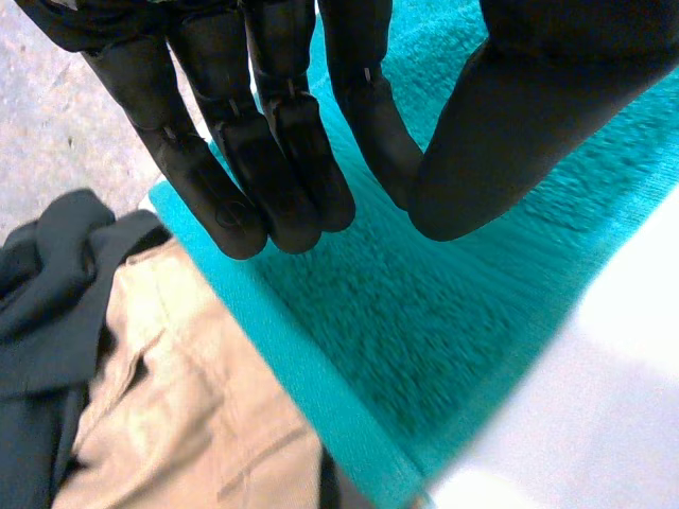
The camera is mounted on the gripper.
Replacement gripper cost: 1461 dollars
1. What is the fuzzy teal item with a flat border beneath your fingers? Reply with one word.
Towel
2. Roughly how far is the towel at (446,338) from the beige garment at (181,403) in the actual scene? Measure in mm. No need to be exact.
about 102 mm
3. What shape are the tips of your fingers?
The tips of the fingers are rounded.
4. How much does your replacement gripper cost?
1461 dollars
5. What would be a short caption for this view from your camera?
Black robotic hand above a teal towel
